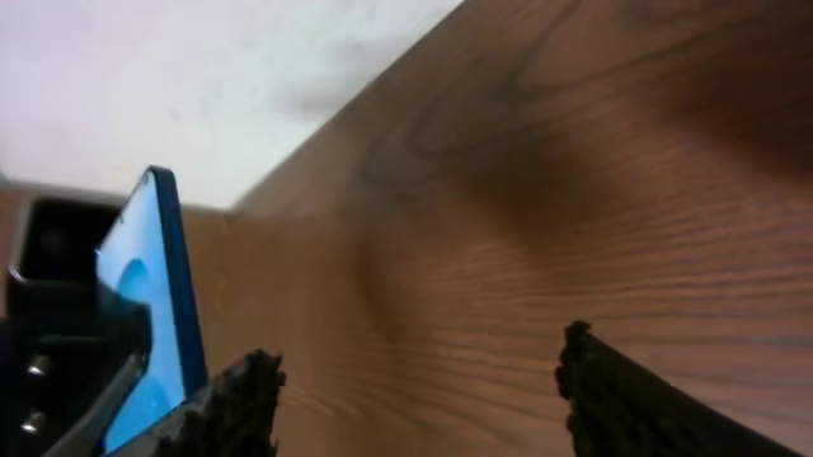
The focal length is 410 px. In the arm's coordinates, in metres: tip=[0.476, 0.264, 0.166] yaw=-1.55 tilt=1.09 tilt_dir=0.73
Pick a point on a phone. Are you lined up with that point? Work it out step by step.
Phone: pixel (142, 262)
Where the gripper would land if it went straight down: (681, 369)
Offset right in the picture ≈ -0.100 m
Offset up in the picture ≈ 0.038 m
Picture right, in the arm's axes = (cos(yaw), sin(yaw)) = (cos(-1.55), sin(-1.55)) = (0.021, -1.000)
Picture up, in the arm's axes = (-sin(yaw), cos(yaw)) = (1.000, 0.021)
Move = offset right · picture right + offset up · picture up = -0.100 · (0.021, -1.000) + 0.038 · (1.000, 0.021) = (0.036, 0.101) m
New position = tip + move = (0.476, 0.264) + (0.036, 0.101) = (0.512, 0.365) m
Distance to move = √(0.036² + 0.101²) = 0.107 m
Lined up (within 0.02 m)? 0.107 ≥ 0.02, so no
